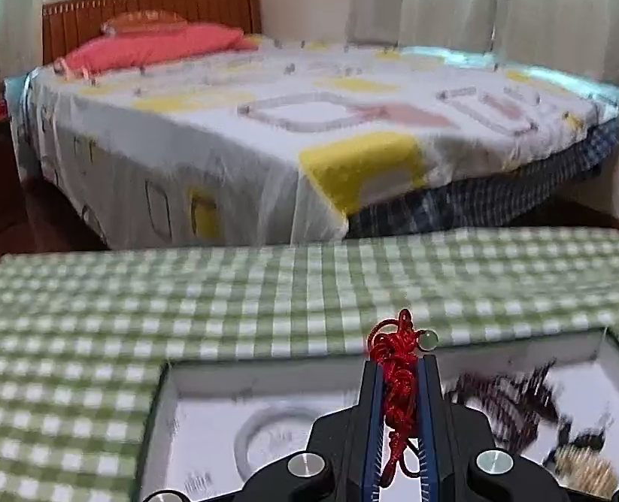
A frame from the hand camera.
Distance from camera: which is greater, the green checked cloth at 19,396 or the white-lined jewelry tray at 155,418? The green checked cloth is more distant.
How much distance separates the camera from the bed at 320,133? Close to 65.3 cm.
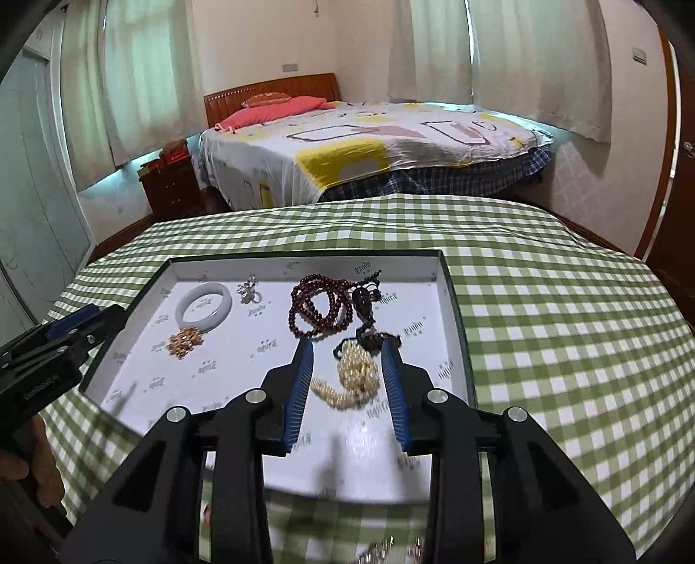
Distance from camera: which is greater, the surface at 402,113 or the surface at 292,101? The surface at 292,101 is more distant.
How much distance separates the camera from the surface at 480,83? Close to 115.4 cm.
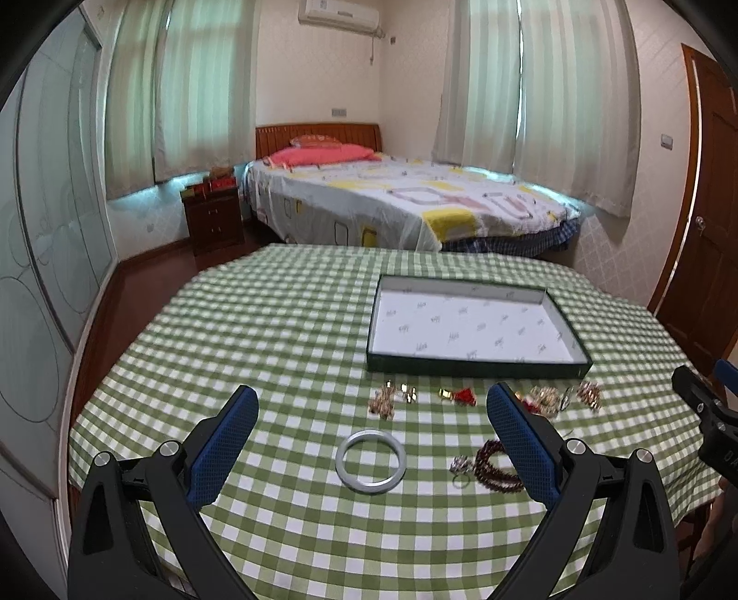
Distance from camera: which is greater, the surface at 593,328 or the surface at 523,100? The surface at 523,100 is more distant.
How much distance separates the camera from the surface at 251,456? Close to 24.4 cm.
